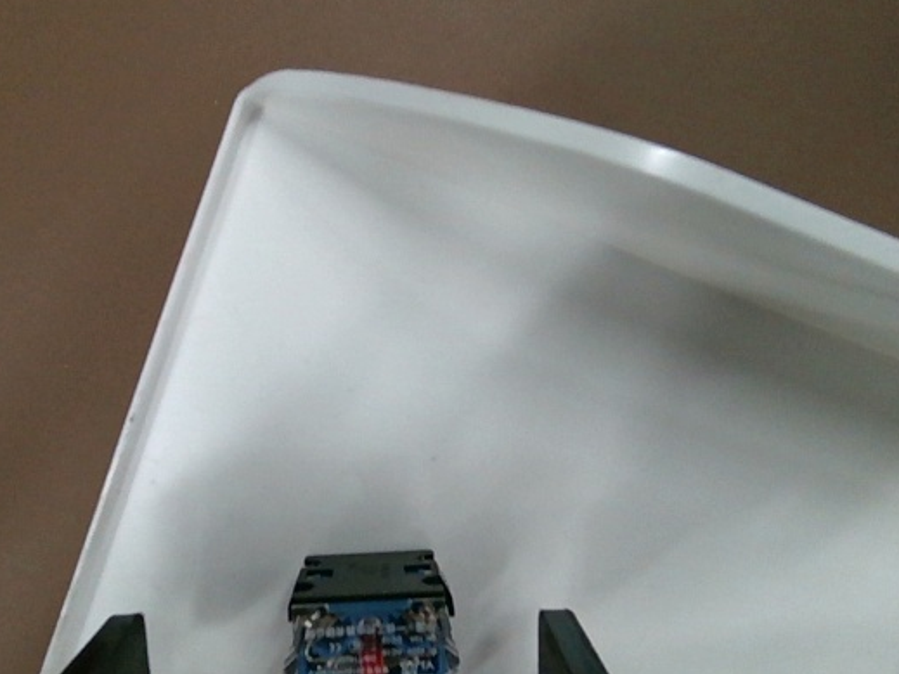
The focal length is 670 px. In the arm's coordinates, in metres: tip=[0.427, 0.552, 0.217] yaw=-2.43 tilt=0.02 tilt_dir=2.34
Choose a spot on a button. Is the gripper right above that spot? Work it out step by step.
Button: at (368, 661)
Going straight down, the gripper lands at: (342, 622)
Offset right in the image ≈ 0.007 m
Offset up in the image ≈ -0.002 m
Image right, in the arm's axes = (cos(yaw), sin(yaw)) = (cos(-2.43), sin(-2.43)) = (-0.757, -0.653)
Image up, in the arm's axes = (-sin(yaw), cos(yaw)) = (0.653, -0.757)
Move = offset right · image right + offset up · image up = 0.007 · (-0.757, -0.653) + (-0.002) · (0.653, -0.757) = (-0.007, -0.003) m
New position = tip + move = (0.427, 0.552) + (-0.007, -0.003) = (0.420, 0.549) m
Distance to move = √((-0.007)² + (-0.003)²) = 0.008 m
Lined up (within 0.02 m)? 0.008 < 0.02, so yes
